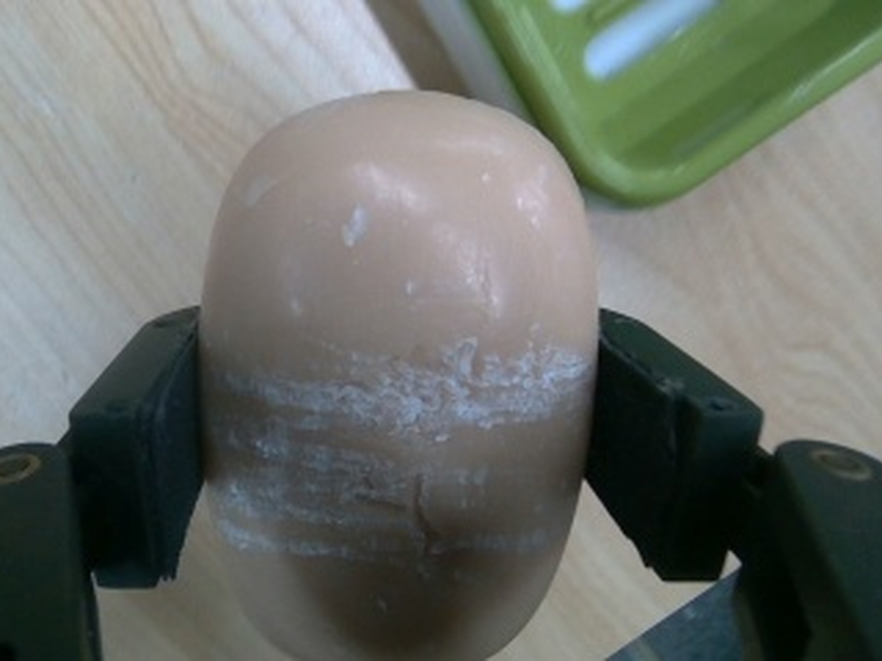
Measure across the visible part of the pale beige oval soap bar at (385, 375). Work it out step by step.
Physical size ≈ 5.4 cm
Endpoints: (202, 375), (591, 375)
Size in pixels = 591 - 202 = 389 px
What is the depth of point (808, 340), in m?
0.167
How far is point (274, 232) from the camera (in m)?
0.075
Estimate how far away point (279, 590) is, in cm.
8.6
